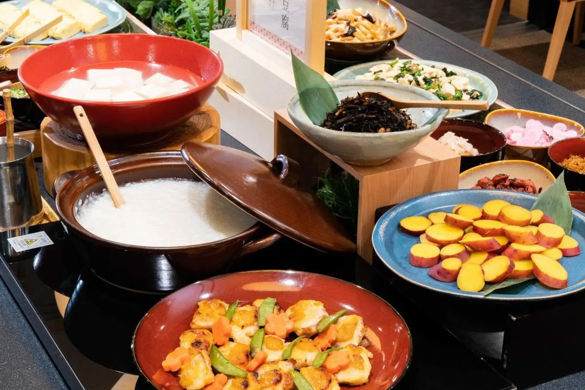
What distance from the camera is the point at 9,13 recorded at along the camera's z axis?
6.70 feet

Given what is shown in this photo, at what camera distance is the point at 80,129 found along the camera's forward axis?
4.52ft

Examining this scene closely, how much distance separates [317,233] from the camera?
113 cm

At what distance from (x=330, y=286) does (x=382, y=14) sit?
3.58 ft

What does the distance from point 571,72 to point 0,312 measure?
144 inches

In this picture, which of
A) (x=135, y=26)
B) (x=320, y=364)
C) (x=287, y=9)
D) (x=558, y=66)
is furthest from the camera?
(x=558, y=66)

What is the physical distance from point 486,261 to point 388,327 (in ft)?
0.48

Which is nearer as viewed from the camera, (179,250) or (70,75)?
(179,250)

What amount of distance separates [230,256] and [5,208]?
1.30ft

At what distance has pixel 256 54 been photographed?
1.56 metres

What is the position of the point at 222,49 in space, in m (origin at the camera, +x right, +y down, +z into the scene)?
(-0.13, -0.27, 1.64)

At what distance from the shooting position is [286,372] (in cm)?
91

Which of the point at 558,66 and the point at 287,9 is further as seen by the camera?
the point at 558,66

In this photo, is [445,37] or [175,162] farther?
[445,37]

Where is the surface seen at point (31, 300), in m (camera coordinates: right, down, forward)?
(-0.32, 0.13, 1.12)

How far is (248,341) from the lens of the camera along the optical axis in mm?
975

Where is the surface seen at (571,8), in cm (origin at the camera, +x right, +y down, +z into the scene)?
(116, -78, 377)

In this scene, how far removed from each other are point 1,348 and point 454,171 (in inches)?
24.6

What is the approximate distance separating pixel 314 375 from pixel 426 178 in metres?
0.38

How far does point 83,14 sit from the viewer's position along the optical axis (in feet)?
6.61

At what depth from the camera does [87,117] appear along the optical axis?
1281mm

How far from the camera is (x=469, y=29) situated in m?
4.87

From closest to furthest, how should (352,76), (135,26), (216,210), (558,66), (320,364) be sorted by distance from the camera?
(320,364), (216,210), (352,76), (135,26), (558,66)
